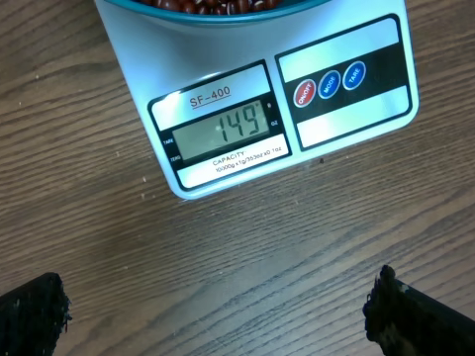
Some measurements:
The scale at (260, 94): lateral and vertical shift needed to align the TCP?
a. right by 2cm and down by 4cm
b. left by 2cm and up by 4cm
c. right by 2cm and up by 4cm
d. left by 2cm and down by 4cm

c. right by 2cm and up by 4cm

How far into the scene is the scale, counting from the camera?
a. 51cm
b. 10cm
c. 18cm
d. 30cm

c. 18cm

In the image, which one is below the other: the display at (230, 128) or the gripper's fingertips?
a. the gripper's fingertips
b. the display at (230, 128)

a. the gripper's fingertips

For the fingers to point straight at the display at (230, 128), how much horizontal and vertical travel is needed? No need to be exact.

right by 0cm and up by 2cm

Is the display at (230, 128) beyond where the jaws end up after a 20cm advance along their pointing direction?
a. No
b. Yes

a. No

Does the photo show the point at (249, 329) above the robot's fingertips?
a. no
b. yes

a. no

